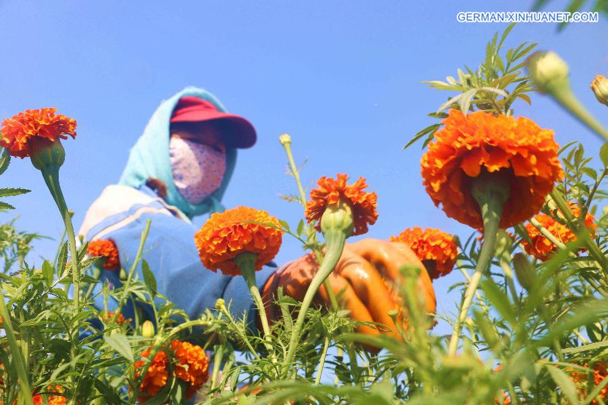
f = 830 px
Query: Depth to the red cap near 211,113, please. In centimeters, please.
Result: 163.4
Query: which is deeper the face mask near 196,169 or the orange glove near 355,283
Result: face mask
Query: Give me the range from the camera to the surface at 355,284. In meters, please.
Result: 0.754
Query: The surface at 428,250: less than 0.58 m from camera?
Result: no
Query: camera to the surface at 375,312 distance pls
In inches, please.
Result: 29.1
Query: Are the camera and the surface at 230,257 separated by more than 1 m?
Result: no
